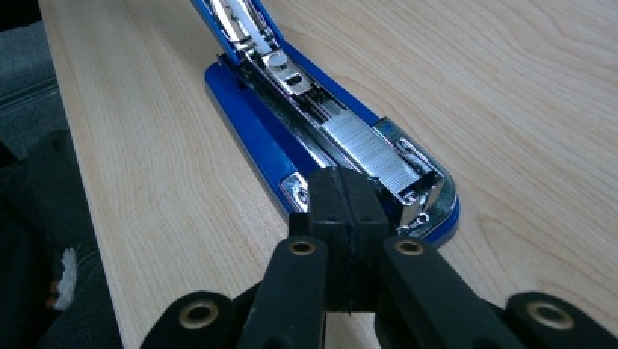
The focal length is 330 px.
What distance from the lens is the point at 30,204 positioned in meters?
0.234

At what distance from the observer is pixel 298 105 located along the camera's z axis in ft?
0.413

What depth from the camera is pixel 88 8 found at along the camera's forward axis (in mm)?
229

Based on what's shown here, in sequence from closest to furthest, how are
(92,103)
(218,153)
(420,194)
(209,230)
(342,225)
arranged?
(342,225), (420,194), (209,230), (218,153), (92,103)

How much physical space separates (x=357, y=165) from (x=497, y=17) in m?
0.163

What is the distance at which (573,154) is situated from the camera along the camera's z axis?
0.138 metres

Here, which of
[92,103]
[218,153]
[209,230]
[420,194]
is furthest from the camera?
[92,103]

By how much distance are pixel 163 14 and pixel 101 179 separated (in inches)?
5.09

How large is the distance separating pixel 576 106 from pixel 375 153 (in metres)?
0.121

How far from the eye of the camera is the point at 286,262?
0.216ft

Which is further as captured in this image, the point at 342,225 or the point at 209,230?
the point at 209,230

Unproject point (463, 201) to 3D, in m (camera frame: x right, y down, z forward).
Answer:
(0.061, 0.011, 0.131)

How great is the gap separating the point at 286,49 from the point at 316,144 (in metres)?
0.074

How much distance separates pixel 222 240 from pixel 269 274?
0.239 ft

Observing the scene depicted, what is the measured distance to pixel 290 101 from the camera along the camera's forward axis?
12.7 centimetres

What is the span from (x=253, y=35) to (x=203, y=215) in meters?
0.082

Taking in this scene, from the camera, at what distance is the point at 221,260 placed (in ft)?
0.411

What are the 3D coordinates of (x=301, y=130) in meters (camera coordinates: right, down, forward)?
(-0.003, -0.017, 0.128)

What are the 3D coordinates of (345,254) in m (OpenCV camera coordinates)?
(0.009, 0.019, 0.078)

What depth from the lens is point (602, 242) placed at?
119mm

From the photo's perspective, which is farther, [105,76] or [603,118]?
[105,76]

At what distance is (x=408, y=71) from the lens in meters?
0.172

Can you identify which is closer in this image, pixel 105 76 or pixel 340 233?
pixel 340 233
